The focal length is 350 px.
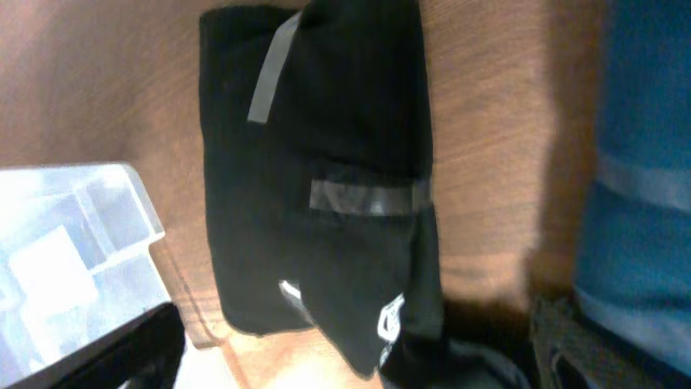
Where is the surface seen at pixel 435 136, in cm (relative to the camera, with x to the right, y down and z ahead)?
(5.0, -3.0, 18.6)

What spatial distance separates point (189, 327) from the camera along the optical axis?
0.983ft

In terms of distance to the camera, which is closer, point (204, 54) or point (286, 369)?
point (204, 54)

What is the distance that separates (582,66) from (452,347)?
150mm

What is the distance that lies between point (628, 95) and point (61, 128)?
40.0 centimetres

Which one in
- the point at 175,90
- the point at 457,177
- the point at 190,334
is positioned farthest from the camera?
the point at 190,334

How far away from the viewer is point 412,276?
0.168 meters

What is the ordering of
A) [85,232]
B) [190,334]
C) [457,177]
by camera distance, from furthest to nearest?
1. [85,232]
2. [190,334]
3. [457,177]

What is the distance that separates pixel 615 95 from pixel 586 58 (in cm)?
2.8

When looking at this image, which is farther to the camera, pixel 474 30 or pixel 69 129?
pixel 69 129

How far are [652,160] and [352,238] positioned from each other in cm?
11.7

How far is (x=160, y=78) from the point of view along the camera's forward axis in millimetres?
252

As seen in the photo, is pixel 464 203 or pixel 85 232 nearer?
pixel 464 203

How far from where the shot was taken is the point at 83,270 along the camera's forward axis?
0.339 meters

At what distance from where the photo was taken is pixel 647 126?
0.125 metres

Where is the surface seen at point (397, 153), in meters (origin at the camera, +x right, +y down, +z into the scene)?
(0.025, -0.017, 0.156)

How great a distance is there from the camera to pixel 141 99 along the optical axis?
26.4 cm

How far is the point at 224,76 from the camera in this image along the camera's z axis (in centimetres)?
18.5

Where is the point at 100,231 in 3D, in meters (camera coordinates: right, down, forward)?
(-0.218, 0.035, 0.314)

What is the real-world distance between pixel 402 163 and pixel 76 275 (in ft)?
1.185

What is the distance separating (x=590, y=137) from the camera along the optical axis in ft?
0.523

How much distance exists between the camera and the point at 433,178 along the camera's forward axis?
19.1 centimetres

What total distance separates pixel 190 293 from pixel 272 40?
0.217 m
